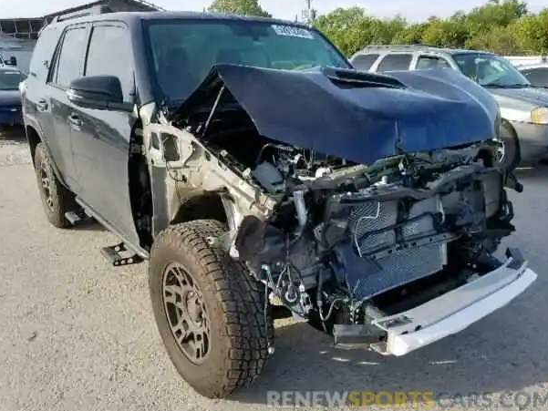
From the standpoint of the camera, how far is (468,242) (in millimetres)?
3257

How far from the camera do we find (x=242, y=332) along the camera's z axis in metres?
2.56

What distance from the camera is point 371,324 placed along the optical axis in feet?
8.26

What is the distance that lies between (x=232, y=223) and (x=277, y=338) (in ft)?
3.13

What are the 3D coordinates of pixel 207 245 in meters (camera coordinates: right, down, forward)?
(-0.32, 0.19, 2.72)

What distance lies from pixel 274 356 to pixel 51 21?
4.11 meters

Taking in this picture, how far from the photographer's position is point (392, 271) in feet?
9.44

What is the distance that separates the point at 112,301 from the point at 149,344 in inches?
27.5

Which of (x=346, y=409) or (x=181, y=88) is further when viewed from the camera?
(x=181, y=88)

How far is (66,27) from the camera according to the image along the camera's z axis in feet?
15.9

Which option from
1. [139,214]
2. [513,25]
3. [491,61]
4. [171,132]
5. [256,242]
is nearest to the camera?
[256,242]

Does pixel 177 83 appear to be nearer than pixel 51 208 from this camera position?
Yes

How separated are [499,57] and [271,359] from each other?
752 cm

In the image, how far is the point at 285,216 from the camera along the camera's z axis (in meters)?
2.57

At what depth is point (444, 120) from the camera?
9.52ft

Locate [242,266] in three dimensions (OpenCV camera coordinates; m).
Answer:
(-0.15, 0.28, 2.67)

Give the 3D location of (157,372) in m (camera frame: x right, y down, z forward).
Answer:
(-0.64, 0.91, 3.12)

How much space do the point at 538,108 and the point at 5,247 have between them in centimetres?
640

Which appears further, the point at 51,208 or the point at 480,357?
the point at 51,208

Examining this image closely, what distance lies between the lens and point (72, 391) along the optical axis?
2.95 metres

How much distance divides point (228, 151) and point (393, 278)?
3.61 ft

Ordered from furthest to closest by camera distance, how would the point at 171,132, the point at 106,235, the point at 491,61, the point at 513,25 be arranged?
the point at 513,25
the point at 491,61
the point at 106,235
the point at 171,132

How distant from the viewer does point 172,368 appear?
10.4ft
